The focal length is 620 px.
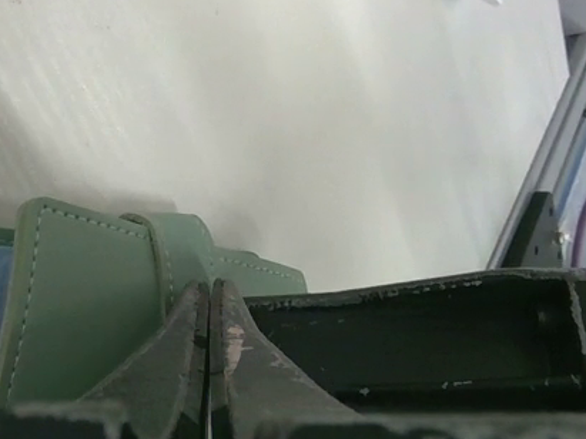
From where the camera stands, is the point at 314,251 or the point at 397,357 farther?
the point at 314,251

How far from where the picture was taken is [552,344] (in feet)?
0.440

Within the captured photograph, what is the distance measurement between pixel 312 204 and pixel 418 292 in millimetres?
91

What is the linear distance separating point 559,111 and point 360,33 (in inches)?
11.67

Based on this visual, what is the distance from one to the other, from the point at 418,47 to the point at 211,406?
9.71 inches

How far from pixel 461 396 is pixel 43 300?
0.286 feet

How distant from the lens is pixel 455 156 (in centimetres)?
33.2

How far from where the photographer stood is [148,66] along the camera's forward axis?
161 mm

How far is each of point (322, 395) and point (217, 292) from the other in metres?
0.055

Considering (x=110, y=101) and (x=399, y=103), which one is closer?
(x=110, y=101)

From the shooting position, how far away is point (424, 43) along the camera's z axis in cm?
29.7

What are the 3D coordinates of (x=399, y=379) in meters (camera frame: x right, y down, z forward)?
(0.023, 0.035, 0.137)

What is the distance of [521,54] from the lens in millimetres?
411

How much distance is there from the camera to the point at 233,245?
7.51 inches

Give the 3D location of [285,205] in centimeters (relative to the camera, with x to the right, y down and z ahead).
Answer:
(-0.3, -0.5, 21.3)

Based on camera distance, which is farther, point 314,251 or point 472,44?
point 472,44

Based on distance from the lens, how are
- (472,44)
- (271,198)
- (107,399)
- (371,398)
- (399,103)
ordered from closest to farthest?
1. (107,399)
2. (371,398)
3. (271,198)
4. (399,103)
5. (472,44)

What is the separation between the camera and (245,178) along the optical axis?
0.640 ft

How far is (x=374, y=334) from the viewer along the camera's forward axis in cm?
14.1

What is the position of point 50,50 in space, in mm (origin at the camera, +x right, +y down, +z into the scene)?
(-56, -39, 137)

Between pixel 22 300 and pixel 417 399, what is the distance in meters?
0.084

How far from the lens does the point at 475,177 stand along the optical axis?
0.355 meters

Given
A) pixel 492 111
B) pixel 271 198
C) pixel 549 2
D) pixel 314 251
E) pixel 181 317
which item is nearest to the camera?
pixel 181 317
